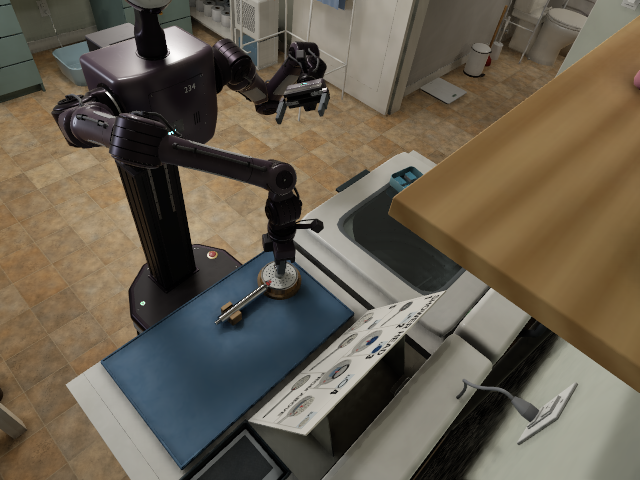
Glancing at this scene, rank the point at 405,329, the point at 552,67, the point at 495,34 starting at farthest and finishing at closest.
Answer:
the point at 552,67 > the point at 495,34 > the point at 405,329

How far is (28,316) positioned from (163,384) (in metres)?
1.441

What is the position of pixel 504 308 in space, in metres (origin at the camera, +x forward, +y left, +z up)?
(1.028, -0.431, -0.160)

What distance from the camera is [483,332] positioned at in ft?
3.215

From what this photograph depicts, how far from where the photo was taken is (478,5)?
12.048ft

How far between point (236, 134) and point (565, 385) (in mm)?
2769

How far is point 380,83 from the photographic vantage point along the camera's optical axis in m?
3.277

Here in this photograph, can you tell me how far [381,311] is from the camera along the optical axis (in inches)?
43.19

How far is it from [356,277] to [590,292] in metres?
0.974

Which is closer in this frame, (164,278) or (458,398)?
(458,398)

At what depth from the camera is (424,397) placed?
86.8 cm

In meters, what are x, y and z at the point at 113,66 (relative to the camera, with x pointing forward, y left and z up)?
(1.027, 0.482, 0.405)

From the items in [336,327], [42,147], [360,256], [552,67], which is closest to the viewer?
[336,327]

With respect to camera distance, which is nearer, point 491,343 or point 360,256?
point 491,343

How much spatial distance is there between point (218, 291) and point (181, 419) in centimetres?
33.5

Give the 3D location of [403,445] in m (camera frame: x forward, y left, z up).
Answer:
(0.805, -0.153, -0.376)

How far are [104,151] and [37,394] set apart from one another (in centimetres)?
158.8

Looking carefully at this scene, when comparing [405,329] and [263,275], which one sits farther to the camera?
[263,275]

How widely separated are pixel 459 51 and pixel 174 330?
3.781m

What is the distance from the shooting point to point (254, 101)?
1.487m

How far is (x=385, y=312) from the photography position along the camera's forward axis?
1.066 meters

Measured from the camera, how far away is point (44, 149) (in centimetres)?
278.2

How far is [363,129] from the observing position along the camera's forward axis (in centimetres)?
327.8
